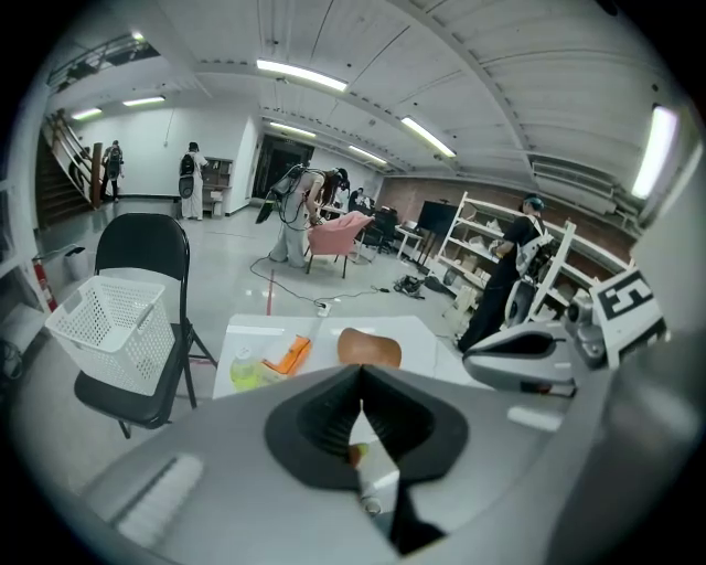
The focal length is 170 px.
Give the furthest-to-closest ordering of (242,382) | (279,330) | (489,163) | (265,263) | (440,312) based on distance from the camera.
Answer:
(489,163) > (440,312) > (265,263) > (279,330) > (242,382)

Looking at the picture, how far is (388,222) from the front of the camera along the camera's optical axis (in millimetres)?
4241

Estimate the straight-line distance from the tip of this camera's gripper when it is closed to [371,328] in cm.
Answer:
69.5

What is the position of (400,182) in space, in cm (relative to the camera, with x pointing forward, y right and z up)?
(527.8, 150.3, 353.2)

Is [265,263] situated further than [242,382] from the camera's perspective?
Yes

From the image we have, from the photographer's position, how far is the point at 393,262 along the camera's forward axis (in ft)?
12.200

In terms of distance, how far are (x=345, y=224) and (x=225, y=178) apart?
3070 mm

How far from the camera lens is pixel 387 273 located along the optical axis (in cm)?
292.0

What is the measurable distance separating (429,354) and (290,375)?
0.627 m

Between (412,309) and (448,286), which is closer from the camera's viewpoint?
(412,309)

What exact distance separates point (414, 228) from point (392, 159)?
2.484 m

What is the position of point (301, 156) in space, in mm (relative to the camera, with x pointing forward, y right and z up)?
(4749, -1957, 4348)

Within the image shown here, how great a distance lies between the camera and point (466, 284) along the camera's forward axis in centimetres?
290.8

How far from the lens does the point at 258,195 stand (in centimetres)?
493.3

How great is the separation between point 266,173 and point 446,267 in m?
6.250

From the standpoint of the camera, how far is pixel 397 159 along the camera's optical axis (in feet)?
14.955

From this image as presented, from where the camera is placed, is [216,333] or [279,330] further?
[216,333]

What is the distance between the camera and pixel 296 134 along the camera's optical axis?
3902 mm

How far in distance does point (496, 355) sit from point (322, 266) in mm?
2300

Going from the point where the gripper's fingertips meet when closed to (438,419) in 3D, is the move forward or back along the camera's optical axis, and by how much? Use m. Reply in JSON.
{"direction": "back", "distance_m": 0.057}

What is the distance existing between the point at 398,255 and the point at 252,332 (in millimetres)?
4048

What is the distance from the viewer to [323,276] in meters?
2.065

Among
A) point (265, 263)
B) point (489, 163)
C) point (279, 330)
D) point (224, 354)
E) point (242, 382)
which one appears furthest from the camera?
point (489, 163)

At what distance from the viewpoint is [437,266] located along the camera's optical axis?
11.880ft

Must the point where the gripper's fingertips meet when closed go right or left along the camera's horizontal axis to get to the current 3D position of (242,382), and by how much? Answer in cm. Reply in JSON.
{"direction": "left", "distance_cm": 22.8}

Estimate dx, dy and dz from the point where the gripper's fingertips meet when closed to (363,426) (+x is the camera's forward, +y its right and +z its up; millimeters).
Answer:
(271, 6, -355)

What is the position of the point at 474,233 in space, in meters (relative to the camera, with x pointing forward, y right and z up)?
(3.034, 2.470, 1.037)
